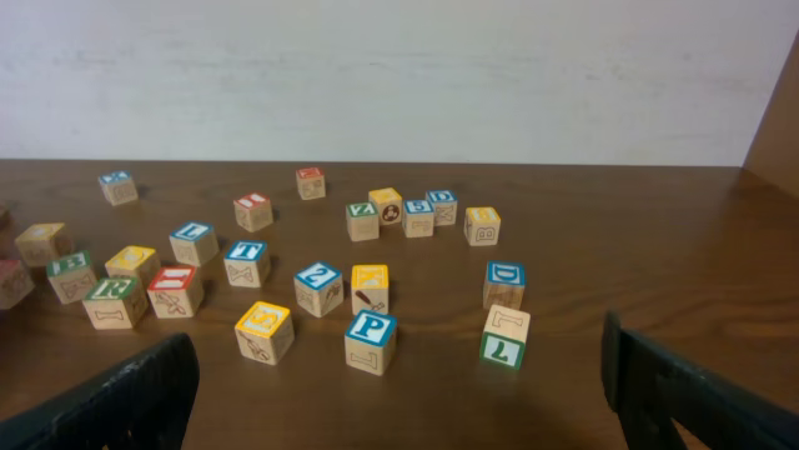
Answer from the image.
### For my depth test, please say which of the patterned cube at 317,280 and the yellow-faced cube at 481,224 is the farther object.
The yellow-faced cube

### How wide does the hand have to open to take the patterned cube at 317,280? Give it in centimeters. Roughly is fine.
4 cm

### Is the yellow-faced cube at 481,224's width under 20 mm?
No

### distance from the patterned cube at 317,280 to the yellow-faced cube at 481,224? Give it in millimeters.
184 mm

